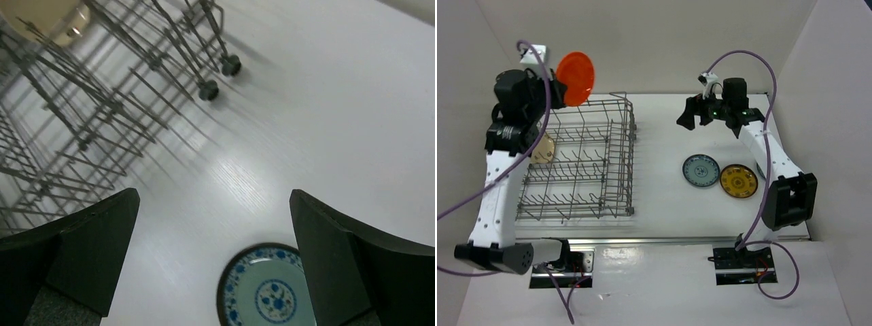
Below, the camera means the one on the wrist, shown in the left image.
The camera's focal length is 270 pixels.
Should the hand be moved left or right to match up with the blue-and-white plate near <271, 288>?

right

tcp to the blue-and-white plate near <271, 288> along the approach axis, how far

~1.6 cm

